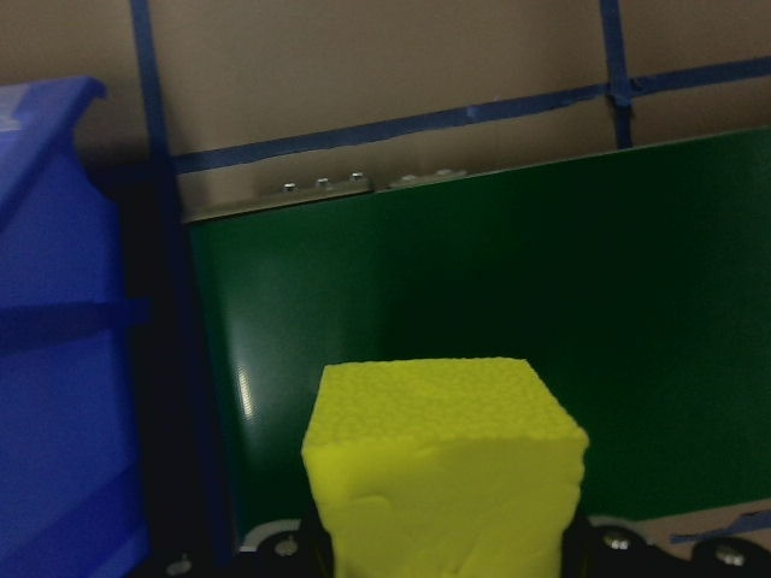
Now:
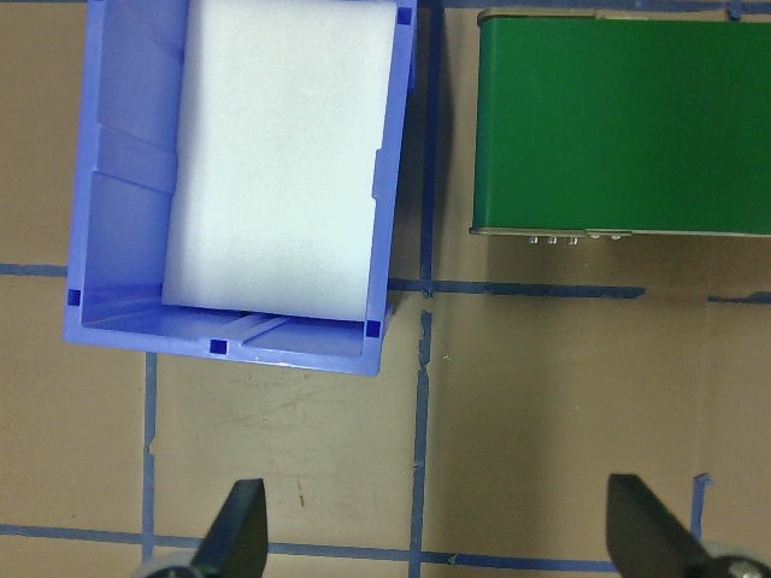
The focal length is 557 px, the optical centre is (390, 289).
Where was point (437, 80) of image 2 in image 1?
[187, 287]
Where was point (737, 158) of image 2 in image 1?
[663, 383]
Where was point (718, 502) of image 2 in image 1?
out of view
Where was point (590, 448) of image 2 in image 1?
out of view
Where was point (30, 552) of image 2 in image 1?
out of view
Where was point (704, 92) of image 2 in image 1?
[581, 281]
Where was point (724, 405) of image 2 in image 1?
out of view
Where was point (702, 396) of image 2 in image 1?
out of view
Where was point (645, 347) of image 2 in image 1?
out of view
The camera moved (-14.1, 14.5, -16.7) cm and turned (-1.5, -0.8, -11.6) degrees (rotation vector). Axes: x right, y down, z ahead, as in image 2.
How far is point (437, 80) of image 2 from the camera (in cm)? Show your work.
Match in image 1: (187, 287)
Lens distortion: small
Without the rotation = (187, 287) rotated by (1.5, 0.8, 11.6) degrees = (201, 233)
Disparity in x = 201 - 437 = -236 px
Pixels from centre = 201 - 390 = -189 px
Depth = (focal length * move right - pixels from centre * move ahead) / disparity = (557 * (-14.1) - (-189) * (-16.7)) / (-236) = (-7853.7 - 3156.3) / (-236) = -11010 / (-236) = 46.7 cm
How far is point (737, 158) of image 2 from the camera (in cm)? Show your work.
Match in image 1: (663, 383)
Lens distortion: small
Without the rotation = (663, 383) rotated by (1.5, 0.8, 11.6) degrees = (648, 422)
Disparity in y = 422 - 158 = 264 px
Pixels from centre = 422 - 289 = 133 px
Depth = (focal length * move down - pixels from centre * move ahead) / disparity = (557 * 14.5 - 133 * (-16.7)) / 264 = (8076.5 - (-2221.1)) / 264 = 10297.6 / 264 = 39.0 cm
